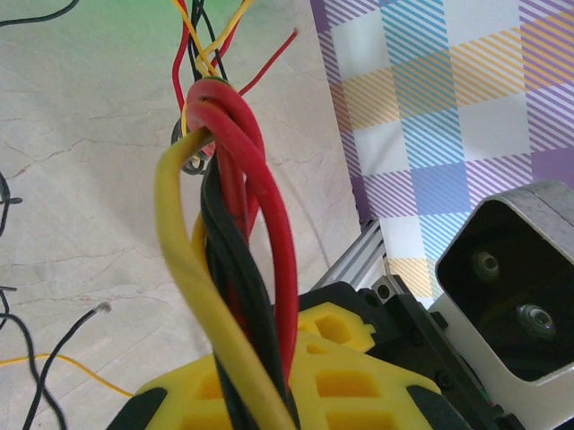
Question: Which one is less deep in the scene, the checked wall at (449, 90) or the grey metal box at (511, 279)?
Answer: The grey metal box.

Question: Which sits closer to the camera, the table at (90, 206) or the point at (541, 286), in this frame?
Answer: The point at (541, 286).

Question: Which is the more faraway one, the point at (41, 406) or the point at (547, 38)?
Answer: The point at (547, 38).

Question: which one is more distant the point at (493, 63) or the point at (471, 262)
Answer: The point at (493, 63).

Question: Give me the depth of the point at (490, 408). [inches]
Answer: 4.6 inches.

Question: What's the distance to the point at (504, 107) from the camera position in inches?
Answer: 20.0 inches.

